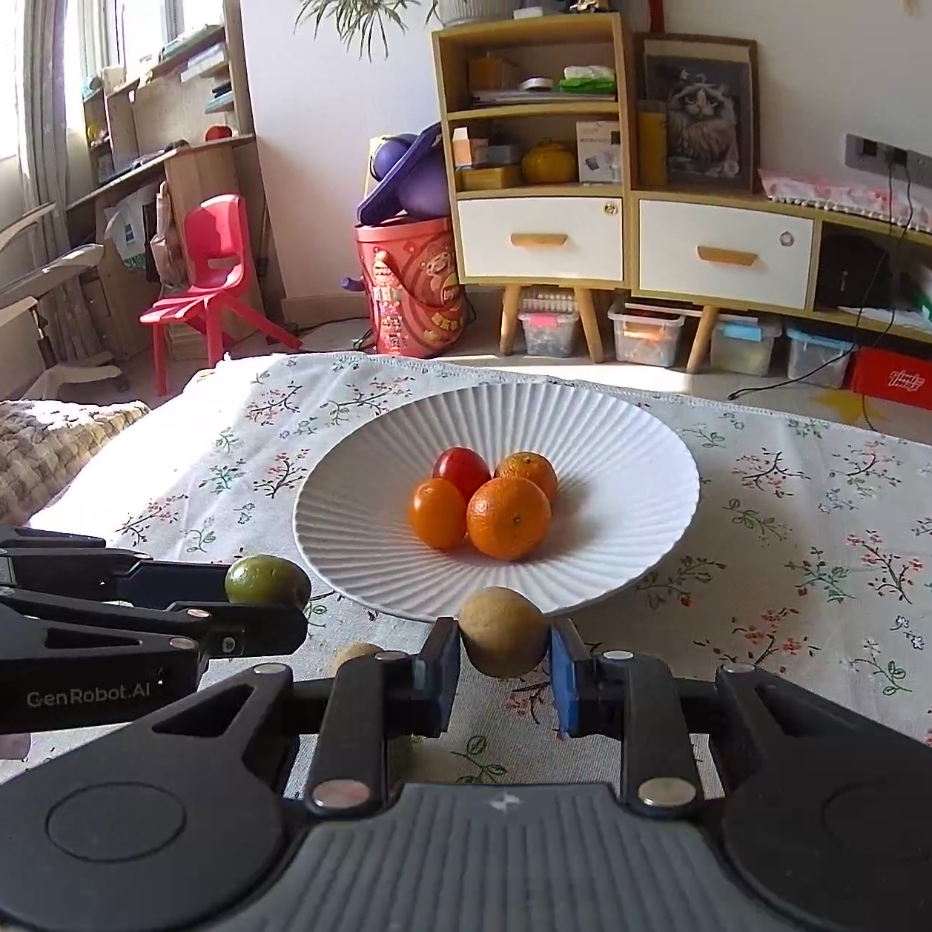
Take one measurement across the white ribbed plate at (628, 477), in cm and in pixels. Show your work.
Actual span ≈ 20.3 cm
Opposite edges: (294, 510), (698, 489)
Span in pixels = √((698 - 294)² + (510 - 489)²) = 405 px
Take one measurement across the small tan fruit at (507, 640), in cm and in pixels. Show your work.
Actual span ≈ 2.3 cm
Opposite edges: (493, 587), (518, 676)
Span in pixels = √((518 - 493)² + (676 - 587)²) = 92 px
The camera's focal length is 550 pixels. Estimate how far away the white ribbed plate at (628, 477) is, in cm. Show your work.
Distance = focal length · actual span / span in pixels = 550 · 20.3 / 405 = 27.6 cm
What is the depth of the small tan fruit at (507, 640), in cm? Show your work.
Distance = focal length · actual span / span in pixels = 550 · 2.3 / 92 = 13.8 cm
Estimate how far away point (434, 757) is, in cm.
19.9
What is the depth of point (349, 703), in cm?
7.8
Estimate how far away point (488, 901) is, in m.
0.04
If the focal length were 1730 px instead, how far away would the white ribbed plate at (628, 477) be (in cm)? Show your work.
Distance = focal length · actual span / span in pixels = 1730 · 20.3 / 405 = 86.7 cm
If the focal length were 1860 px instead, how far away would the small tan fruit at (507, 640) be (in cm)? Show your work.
Distance = focal length · actual span / span in pixels = 1860 · 2.3 / 92 = 46.5 cm
